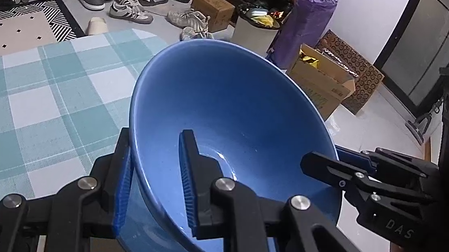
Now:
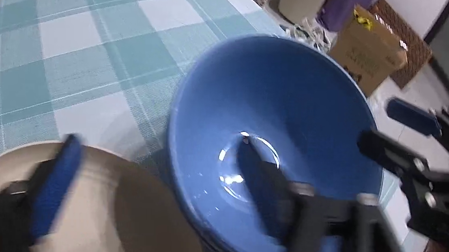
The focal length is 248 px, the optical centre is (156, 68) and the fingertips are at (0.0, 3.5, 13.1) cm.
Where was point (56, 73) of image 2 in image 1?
[27, 142]
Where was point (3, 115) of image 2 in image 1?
out of view
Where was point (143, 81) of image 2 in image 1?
[94, 147]
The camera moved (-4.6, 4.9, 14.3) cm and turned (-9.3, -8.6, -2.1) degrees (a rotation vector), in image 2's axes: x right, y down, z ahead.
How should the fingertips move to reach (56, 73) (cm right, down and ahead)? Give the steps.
Same point in image 1: (27, 142)
Lens distortion: too large to triangulate
Depth ≈ 31.3 cm
Right of the camera ≈ -13.4 cm
Down from the camera ≈ 0.7 cm
Offset = (right, down, depth) − fingertips = (-13.4, 0.7, 31.3) − (0.0, 3.5, 13.1) = (-13.4, -2.8, 18.2) cm
Between the fingers? no
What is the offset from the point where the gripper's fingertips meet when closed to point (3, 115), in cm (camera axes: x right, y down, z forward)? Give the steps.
Same point in image 1: out of view, so can't triangulate
Depth ≈ 26.1 cm
Right of the camera ≈ -19.2 cm
Down from the camera ≈ 5.9 cm
Offset = (right, down, depth) − fingertips = (-19.2, 5.9, 26.1) − (0.0, 3.5, 13.1) = (-19.2, 2.4, 13.0) cm
Between the fingers? no
